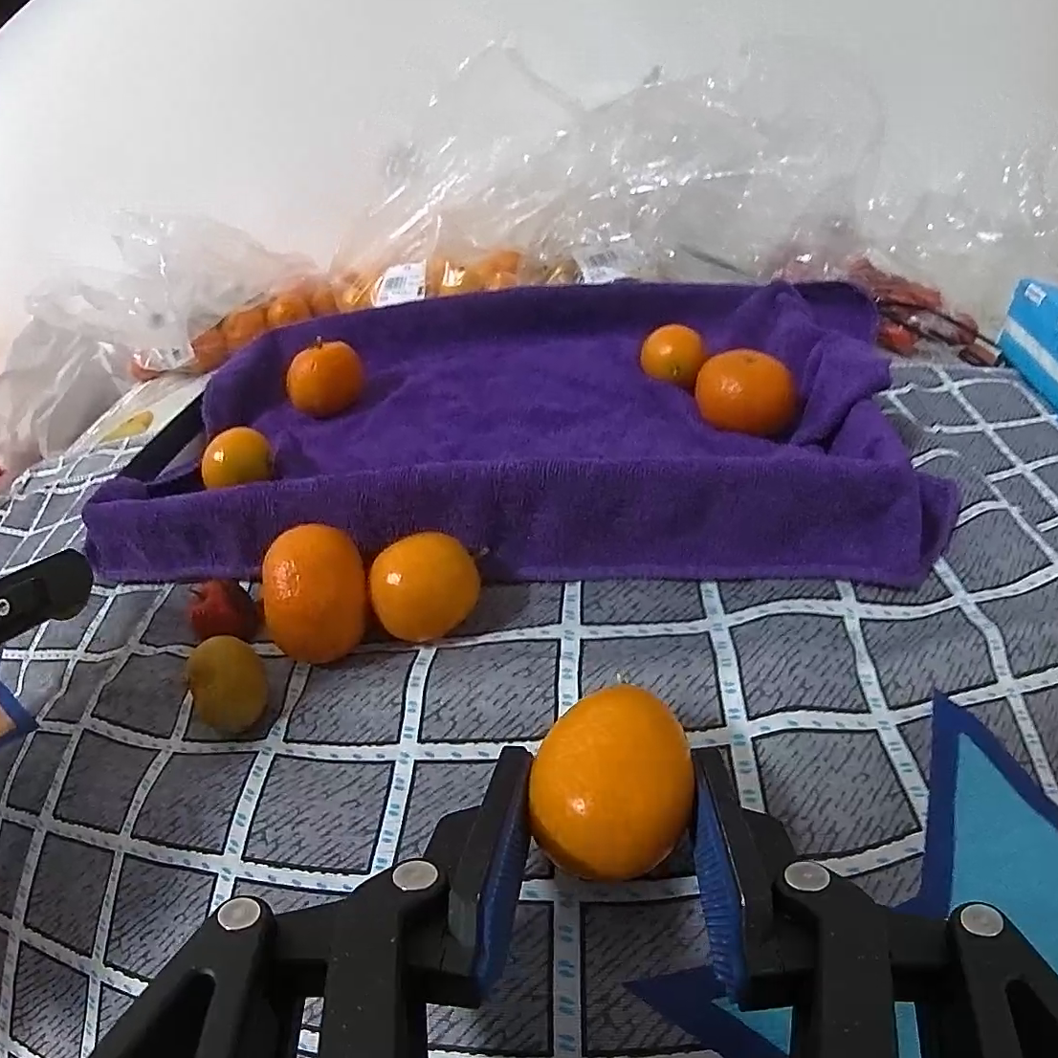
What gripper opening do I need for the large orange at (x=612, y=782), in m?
approximately 0.03m

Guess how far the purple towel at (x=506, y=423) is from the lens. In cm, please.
approximately 25cm

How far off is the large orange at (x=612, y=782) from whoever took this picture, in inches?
approximately 4in

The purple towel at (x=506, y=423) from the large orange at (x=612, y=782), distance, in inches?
approximately 8in

